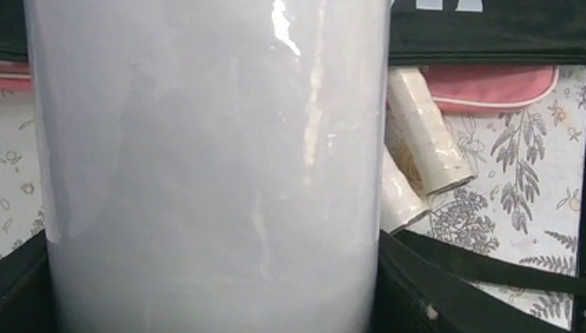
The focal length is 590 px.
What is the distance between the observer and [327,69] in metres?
0.086

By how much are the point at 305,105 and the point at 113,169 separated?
0.029 meters

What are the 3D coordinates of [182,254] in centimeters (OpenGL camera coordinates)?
(-1.6, -1.3, -8.5)

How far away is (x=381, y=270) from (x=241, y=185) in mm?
40

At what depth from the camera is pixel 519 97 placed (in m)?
0.407

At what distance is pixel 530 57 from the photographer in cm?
39.6

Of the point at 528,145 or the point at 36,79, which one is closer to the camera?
the point at 36,79

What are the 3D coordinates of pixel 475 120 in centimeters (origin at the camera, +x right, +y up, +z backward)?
(12.1, 3.1, -41.5)

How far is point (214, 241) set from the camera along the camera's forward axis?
0.085m

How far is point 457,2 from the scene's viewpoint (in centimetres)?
39.0

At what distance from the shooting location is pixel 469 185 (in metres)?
0.399

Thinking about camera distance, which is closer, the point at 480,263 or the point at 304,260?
the point at 304,260

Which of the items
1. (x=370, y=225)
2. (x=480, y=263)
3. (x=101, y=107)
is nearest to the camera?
(x=101, y=107)

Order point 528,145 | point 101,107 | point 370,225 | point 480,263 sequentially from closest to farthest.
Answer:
point 101,107 → point 370,225 → point 480,263 → point 528,145

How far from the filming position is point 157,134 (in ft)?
0.263

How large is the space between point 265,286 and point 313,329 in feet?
0.040

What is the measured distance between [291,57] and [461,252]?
320mm

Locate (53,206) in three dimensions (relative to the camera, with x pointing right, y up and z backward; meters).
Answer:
(-0.039, -0.007, -0.093)

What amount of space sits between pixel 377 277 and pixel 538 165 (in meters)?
0.333

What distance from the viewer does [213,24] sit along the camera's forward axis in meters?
0.078

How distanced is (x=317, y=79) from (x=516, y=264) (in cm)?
33.7

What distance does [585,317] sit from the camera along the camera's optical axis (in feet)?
1.267

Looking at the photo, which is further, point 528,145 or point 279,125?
point 528,145
